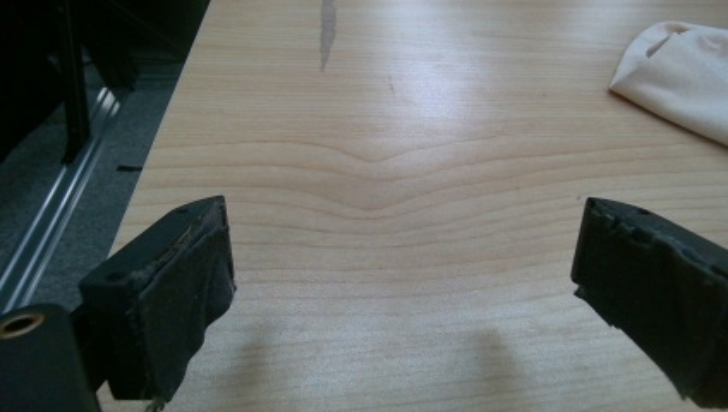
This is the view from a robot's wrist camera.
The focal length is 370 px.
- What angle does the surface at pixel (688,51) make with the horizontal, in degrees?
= 15
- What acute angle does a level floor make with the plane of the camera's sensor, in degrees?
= 38
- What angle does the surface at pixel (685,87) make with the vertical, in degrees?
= 57
